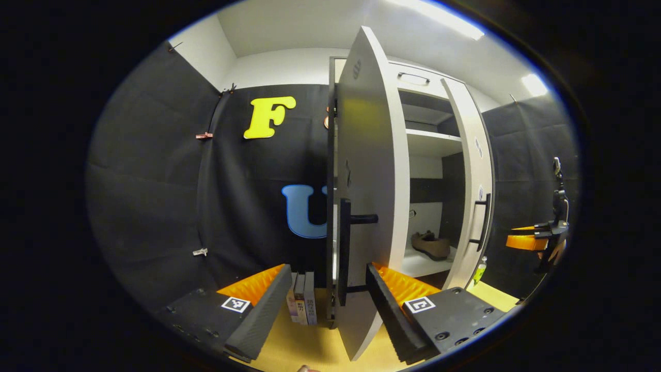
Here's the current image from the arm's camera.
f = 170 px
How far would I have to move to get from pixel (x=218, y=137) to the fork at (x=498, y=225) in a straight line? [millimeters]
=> Not in frame.
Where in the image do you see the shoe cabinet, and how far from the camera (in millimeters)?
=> (x=428, y=150), 558 mm
